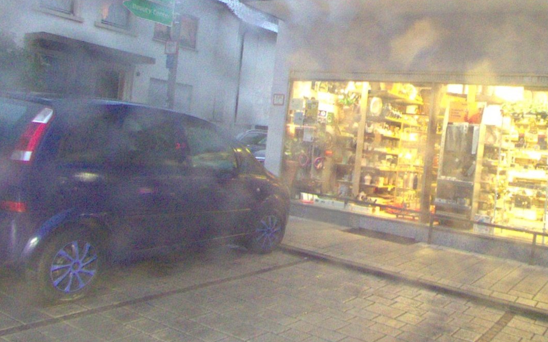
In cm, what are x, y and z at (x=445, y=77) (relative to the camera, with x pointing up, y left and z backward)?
(141, -267, -761)

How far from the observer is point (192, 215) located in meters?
5.24

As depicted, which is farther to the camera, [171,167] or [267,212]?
[267,212]

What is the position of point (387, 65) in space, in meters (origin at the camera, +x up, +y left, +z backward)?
(1.69, -1.89, -8.24)

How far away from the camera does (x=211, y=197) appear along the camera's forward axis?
17.6 feet

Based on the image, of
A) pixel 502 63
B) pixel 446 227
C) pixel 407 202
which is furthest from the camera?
pixel 407 202

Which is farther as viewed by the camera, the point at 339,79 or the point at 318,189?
the point at 318,189

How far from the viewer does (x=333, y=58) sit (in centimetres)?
893

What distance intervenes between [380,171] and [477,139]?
229 centimetres

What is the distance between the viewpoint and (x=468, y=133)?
25.2ft

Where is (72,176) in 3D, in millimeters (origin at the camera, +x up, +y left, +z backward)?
(-35, 1505, -4206)

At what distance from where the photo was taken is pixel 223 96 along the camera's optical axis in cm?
2228

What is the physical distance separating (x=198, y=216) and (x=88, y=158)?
124 cm

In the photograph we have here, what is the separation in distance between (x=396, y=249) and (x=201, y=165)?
3.16 metres

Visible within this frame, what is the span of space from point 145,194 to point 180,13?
383 centimetres

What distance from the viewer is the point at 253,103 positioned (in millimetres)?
22429

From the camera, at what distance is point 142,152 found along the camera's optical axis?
4.98m

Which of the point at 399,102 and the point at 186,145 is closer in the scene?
the point at 186,145

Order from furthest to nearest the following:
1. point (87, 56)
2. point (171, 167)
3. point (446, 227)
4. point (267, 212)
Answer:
1. point (87, 56)
2. point (446, 227)
3. point (267, 212)
4. point (171, 167)

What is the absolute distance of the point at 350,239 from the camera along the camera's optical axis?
7.54 m

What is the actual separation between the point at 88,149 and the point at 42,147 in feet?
1.20

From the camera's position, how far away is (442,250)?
7.24 meters

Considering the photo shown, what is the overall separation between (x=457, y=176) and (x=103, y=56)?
14.9 meters
